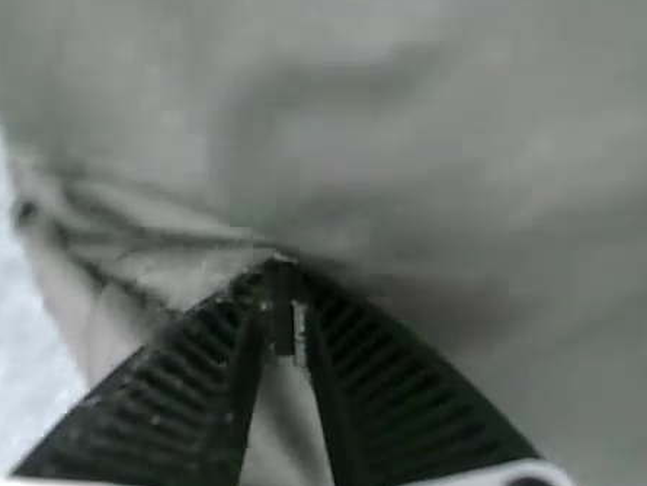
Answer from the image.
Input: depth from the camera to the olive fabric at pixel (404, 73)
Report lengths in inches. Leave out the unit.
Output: 4.2
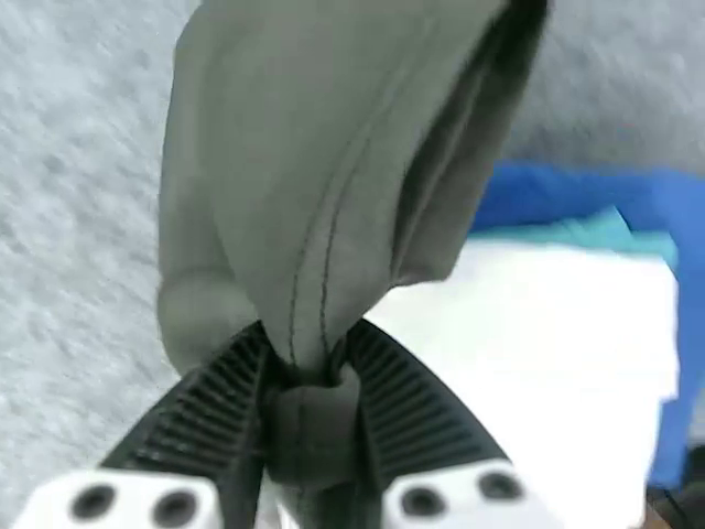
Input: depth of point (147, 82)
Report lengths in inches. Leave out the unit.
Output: 9.5
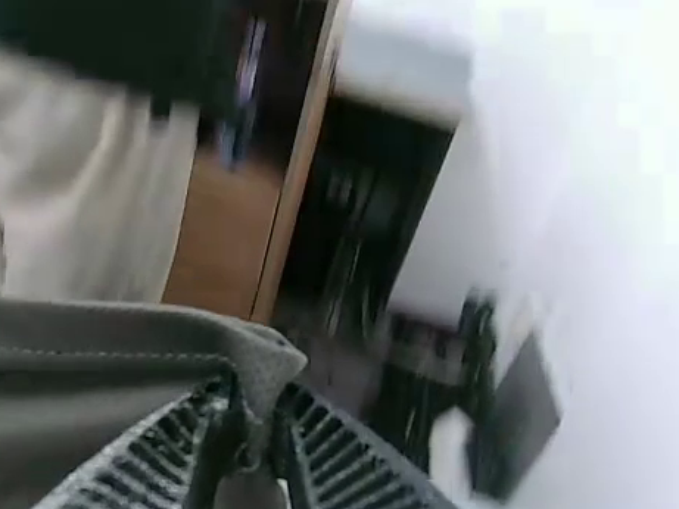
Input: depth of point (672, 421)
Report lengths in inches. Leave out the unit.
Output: 28.4
